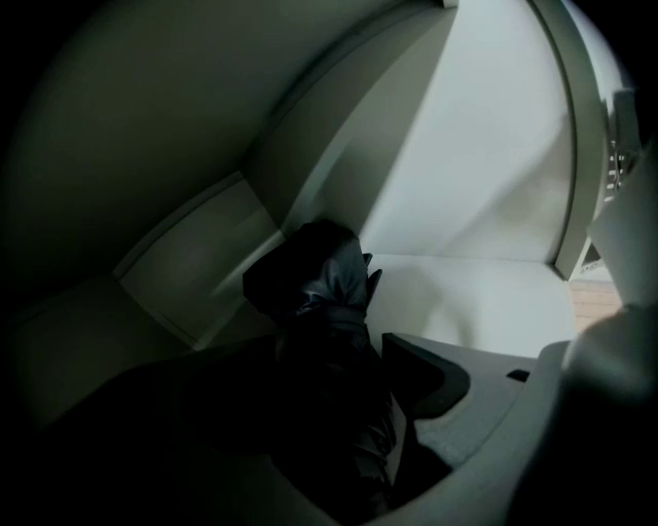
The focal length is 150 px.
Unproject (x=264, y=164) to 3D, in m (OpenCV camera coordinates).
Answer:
(-0.099, -0.148, 0.203)

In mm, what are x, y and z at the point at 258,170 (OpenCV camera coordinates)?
(-116, -150, 219)

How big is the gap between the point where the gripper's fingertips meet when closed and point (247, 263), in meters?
0.246

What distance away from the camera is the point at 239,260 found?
27.0 cm

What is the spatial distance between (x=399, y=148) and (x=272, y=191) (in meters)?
0.205

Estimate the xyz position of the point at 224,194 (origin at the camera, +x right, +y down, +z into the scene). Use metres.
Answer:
(-0.193, -0.124, 0.240)

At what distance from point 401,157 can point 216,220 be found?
0.291 m

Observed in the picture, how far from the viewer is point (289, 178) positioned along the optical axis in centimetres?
19.6

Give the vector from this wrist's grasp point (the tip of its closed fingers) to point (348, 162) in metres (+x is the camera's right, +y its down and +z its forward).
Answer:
(0.010, -0.150, 0.025)

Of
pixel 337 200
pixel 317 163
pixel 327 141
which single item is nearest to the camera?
pixel 327 141

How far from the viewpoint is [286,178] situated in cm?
19.9

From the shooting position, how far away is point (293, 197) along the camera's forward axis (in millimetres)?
220

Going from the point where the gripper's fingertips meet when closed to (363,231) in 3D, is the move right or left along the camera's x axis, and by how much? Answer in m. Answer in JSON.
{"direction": "right", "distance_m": 0.034}

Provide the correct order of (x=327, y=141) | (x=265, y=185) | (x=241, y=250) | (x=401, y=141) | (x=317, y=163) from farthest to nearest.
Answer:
(x=241, y=250) > (x=265, y=185) > (x=317, y=163) > (x=327, y=141) > (x=401, y=141)

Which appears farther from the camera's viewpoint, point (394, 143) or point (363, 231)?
point (363, 231)

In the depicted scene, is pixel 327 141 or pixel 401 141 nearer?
pixel 401 141

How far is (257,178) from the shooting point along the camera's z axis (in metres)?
0.235

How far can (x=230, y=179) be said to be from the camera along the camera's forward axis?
243mm

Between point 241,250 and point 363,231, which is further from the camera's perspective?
point 241,250

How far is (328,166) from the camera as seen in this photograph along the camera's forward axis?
0.151 m

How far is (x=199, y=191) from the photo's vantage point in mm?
206

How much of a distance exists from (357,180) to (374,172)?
0.070 feet

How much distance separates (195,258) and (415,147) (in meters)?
0.329

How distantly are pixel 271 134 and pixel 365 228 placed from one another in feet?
0.556

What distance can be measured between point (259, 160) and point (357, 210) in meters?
0.173

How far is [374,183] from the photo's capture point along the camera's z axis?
13.6 centimetres
